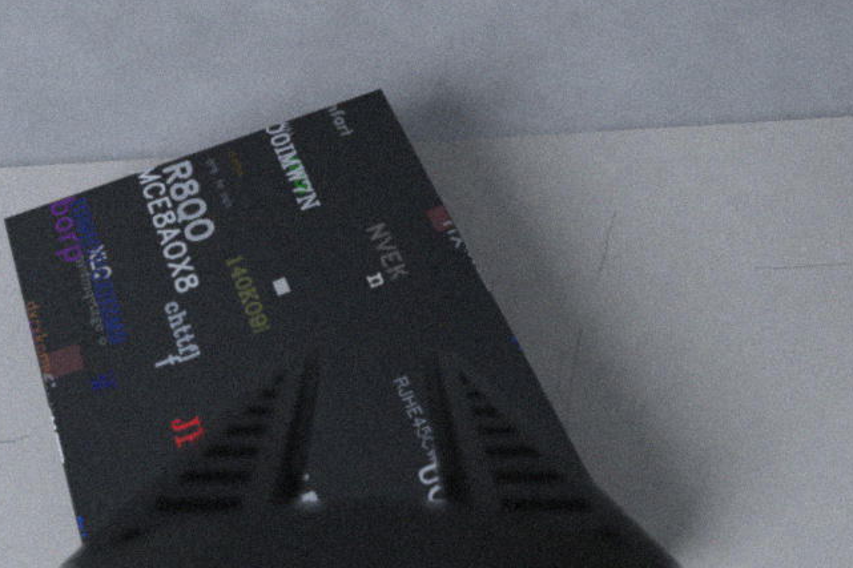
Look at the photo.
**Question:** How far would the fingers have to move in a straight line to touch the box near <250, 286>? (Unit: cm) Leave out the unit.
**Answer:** 12.0

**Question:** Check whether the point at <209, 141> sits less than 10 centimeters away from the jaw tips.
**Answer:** no

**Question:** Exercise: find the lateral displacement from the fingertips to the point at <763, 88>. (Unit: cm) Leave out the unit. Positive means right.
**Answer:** 15.0

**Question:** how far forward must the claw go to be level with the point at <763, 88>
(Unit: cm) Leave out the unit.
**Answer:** 19.5

